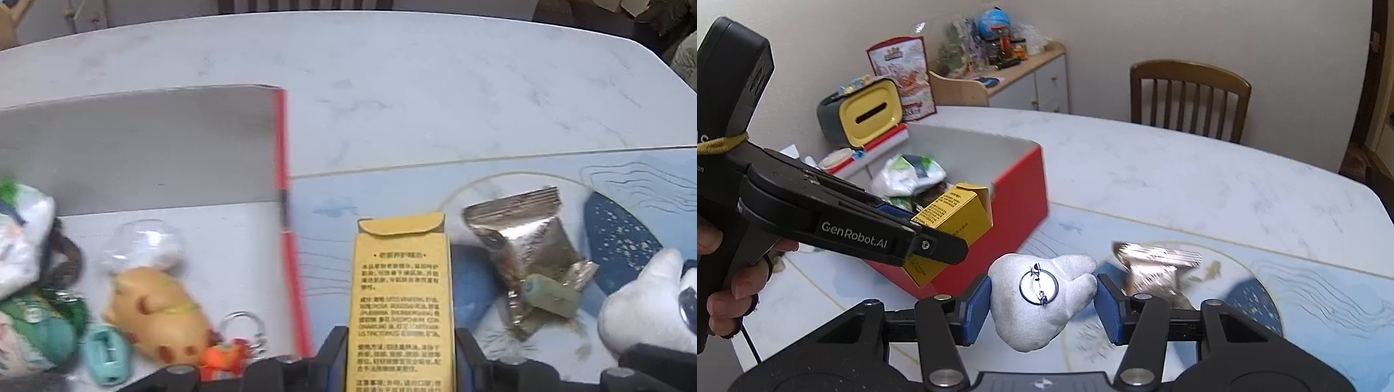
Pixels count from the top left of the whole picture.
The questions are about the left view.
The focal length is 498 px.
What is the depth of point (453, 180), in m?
0.427
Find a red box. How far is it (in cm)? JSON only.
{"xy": [226, 245], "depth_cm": 33.9}
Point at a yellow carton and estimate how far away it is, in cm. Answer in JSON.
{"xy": [400, 325], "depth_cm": 14.6}
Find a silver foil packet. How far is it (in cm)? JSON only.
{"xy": [525, 245], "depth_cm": 33.6}
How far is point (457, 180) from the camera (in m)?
0.428
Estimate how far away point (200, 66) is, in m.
0.480
